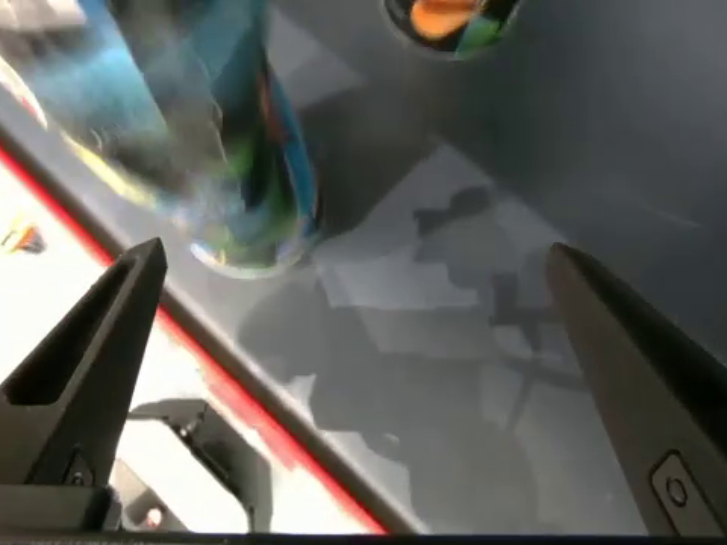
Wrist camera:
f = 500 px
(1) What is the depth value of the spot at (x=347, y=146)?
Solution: 0.259m
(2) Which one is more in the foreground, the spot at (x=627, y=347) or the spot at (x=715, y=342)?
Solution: The spot at (x=627, y=347)
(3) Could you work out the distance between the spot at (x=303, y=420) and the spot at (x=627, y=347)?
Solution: 0.164m
